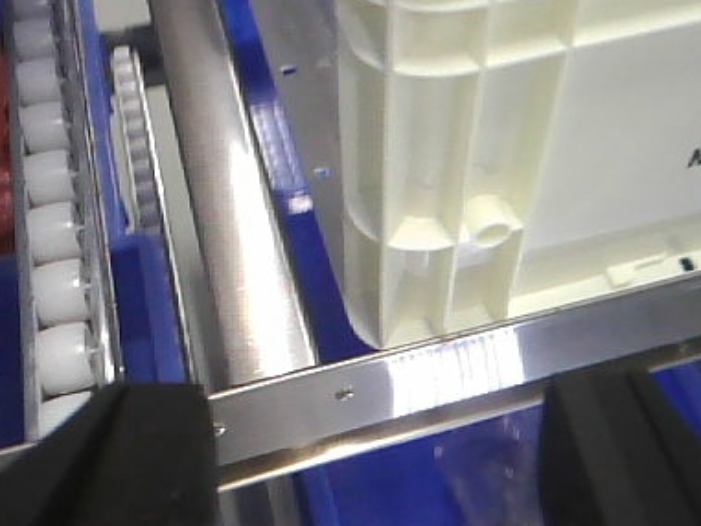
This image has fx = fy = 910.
Input: Can you tell how far the spot at pixel x=50, y=383 is from the camera? In metres, please. No need to be exact.
Output: 0.41
Input: Can you tell how far the spot at pixel x=611, y=449 is from the camera? In metres, please. No need to be exact.
Output: 0.10
Input: Can you tell how far the spot at pixel x=433, y=355 is from the camera? In metres, please. No need to be exact.
Output: 0.39
Input: Can you tell how far the spot at pixel x=396, y=287 is from the camera? In metres, please. No need to be exact.
Output: 0.35
Input: Can you tell how far the spot at pixel x=501, y=341 is from the camera? In metres, please. No need to be exact.
Output: 0.39
Input: Can you tell how far the spot at pixel x=252, y=473 is from the camera? In metres, please. No need to be exact.
Output: 0.39
Input: Where along the depth axis is the spot at pixel x=52, y=240, counting from the camera? In metres, please. No need to be exact.
Output: 0.45
Input: Give the 3D distance separating the spot at pixel x=433, y=355 and the spot at pixel x=50, y=383. In metres, please. No need to be exact.
Output: 0.17
